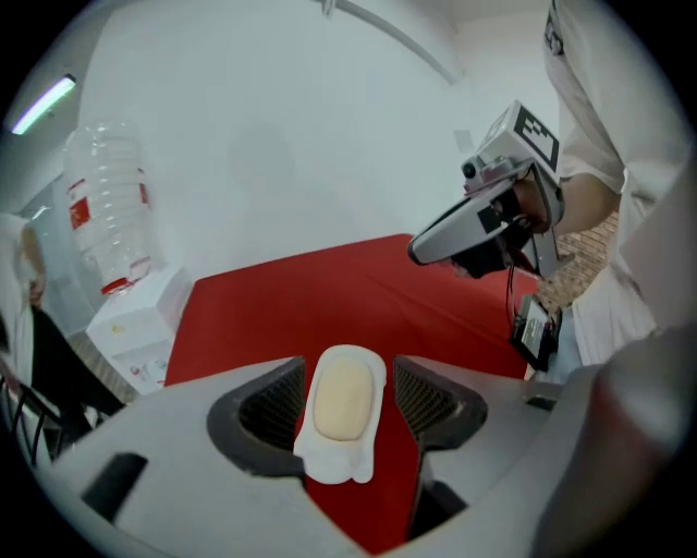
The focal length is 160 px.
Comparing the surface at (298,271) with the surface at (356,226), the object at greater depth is the surface at (356,226).
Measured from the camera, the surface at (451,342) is 269 mm away.
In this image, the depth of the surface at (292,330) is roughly 315 mm.
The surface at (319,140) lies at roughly 542 mm from the camera.
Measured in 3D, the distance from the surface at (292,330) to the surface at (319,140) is 701 mm.
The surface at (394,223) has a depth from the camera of 936 mm.
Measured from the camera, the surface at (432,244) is 127 mm away.
